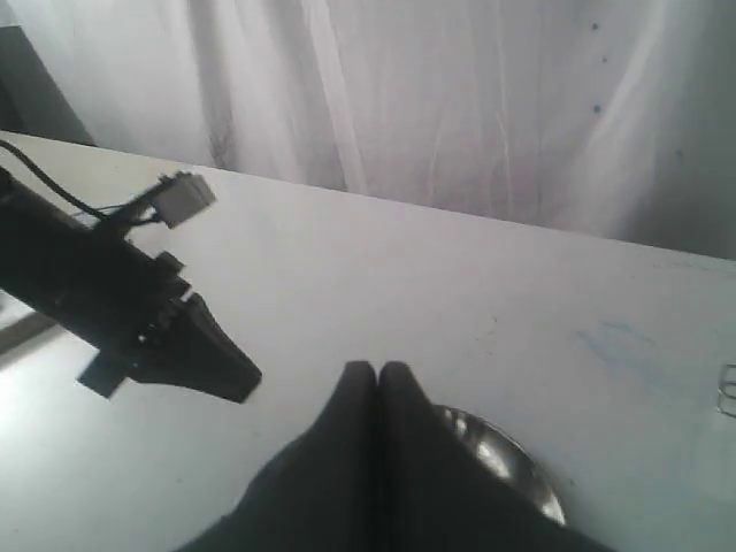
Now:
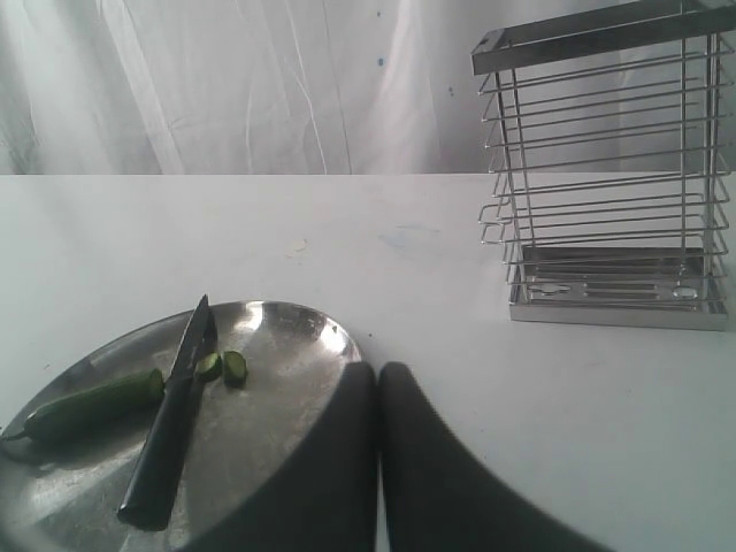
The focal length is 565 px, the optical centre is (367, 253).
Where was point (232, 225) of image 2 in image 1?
[418, 278]
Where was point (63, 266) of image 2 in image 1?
[262, 296]
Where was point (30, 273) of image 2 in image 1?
[234, 298]
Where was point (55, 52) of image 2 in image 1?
[260, 57]
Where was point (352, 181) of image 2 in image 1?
[545, 236]
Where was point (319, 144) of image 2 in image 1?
[509, 180]
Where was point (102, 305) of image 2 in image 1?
[299, 360]
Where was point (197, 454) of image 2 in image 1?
out of view
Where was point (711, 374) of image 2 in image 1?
out of view
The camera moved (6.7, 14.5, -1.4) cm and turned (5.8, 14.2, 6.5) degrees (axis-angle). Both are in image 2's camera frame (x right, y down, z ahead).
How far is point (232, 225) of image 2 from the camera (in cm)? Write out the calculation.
Match in image 1: (418, 278)
Lens distortion: small
With the camera's turn undone = (418, 278) rotated by (-5.8, -14.2, -6.5) degrees = (283, 338)
Parallax in y = 338 - 225 = 113 px
Pixels from centre = 338 - 253 = 85 px
Depth = (focal length * move down - pixels from centre * move ahead) / parallax = (565 * 14.5 - 85 * (-1.4)) / 113 = (8192.5 - (-119)) / 113 = 8311.5 / 113 = 73.6 cm
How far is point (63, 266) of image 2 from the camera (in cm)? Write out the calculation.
Match in image 1: (262, 296)
Lens distortion: small
With the camera's turn undone = (262, 296) rotated by (-5.8, -14.2, -6.5) degrees = (114, 382)
Parallax in y = 382 - 266 = 116 px
Pixels from centre = 382 - 253 = 129 px
Depth = (focal length * move down - pixels from centre * move ahead) / parallax = (565 * 14.5 - 129 * (-1.4)) / 116 = (8192.5 - (-180.6)) / 116 = 8373.1 / 116 = 72.2 cm
